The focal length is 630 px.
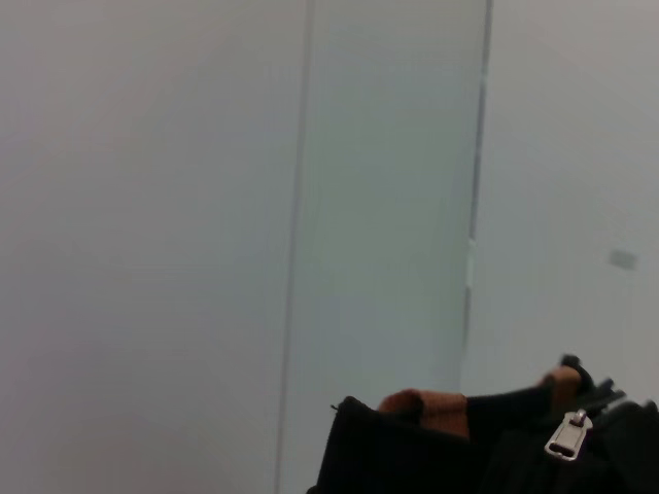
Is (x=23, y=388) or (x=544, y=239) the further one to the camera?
(x=544, y=239)

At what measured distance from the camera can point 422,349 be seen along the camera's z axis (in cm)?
82.4

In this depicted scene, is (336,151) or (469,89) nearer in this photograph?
(336,151)

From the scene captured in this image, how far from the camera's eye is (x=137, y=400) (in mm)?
466

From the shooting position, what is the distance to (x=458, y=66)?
85.3cm

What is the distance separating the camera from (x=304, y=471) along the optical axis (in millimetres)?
633

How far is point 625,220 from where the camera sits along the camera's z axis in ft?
2.636

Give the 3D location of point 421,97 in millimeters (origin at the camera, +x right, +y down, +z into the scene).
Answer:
(122, -188, 774)

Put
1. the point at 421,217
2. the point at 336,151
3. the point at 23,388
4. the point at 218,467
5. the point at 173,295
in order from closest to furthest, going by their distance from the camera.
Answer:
the point at 23,388 → the point at 173,295 → the point at 218,467 → the point at 336,151 → the point at 421,217

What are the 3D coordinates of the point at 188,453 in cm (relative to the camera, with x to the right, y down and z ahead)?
(-10.8, 16.5, 51.2)

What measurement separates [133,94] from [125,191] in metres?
0.068

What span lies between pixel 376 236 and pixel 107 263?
34.6 centimetres

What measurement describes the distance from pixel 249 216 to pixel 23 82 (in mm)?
212

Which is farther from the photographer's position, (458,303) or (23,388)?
(458,303)

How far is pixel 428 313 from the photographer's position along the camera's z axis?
83.0cm

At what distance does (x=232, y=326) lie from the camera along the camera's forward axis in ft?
1.753

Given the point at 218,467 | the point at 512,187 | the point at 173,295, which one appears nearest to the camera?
the point at 173,295

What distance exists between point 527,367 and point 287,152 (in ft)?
1.625

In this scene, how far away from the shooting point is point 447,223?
861mm

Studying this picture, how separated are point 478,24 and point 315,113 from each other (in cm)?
41.4

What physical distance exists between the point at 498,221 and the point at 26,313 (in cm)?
66.7

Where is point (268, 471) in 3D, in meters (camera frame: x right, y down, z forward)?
(-0.051, 0.208, 0.589)

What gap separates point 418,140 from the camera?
773 mm
